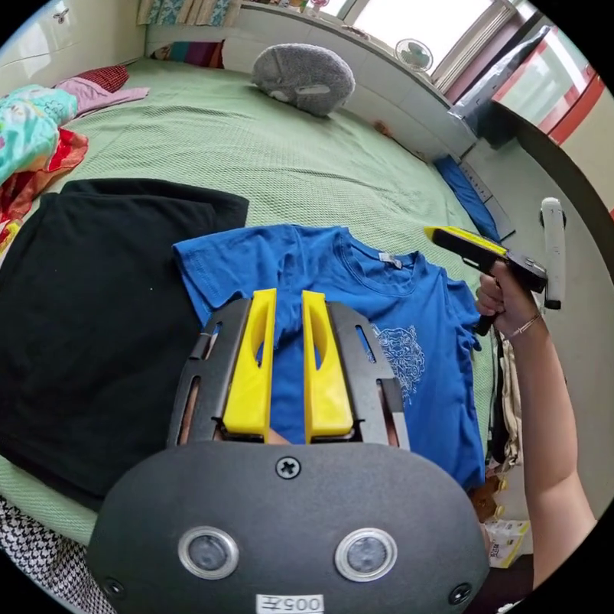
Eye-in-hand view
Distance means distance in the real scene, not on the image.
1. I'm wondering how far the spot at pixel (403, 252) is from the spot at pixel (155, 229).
50 cm.
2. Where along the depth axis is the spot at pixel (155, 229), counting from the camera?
21 cm.
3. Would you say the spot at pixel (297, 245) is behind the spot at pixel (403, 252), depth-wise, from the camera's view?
No.
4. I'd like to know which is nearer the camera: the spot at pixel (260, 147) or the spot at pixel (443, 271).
The spot at pixel (260, 147).
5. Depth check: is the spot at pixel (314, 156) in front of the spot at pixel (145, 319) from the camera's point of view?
No.
